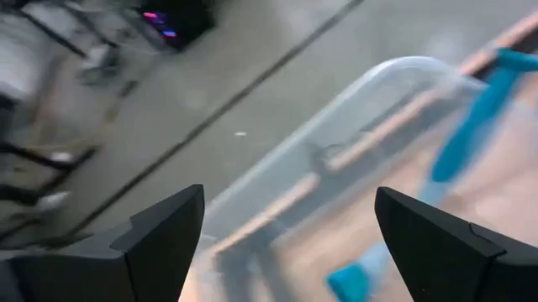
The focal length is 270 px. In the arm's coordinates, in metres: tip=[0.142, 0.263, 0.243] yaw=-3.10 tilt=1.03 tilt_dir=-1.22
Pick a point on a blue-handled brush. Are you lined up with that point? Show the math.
Blue-handled brush: pixel (354, 282)
Spot straight below the gripper: (382, 288)
Offset right in the image ≈ -0.020 m
Offset up in the image ≈ 0.001 m
Image right, in the arm's axes = (cos(yaw), sin(yaw)) = (cos(-3.10), sin(-3.10)) = (-0.999, -0.042)
Image up, in the arm's axes = (-sin(yaw), cos(yaw)) = (0.042, -0.999)
Move = offset right * image right + offset up * image up = -0.020 * (-0.999, -0.042) + 0.001 * (0.042, -0.999) = (0.020, 0.000) m
Target = tip + move = (0.142, 0.263) + (0.020, 0.000) = (0.162, 0.263) m
Length of the move = sqrt(0.020^2 + 0.000^2) = 0.02000 m
Lined up (within 0.02 m)? 0.02000 >= 0.02, so no
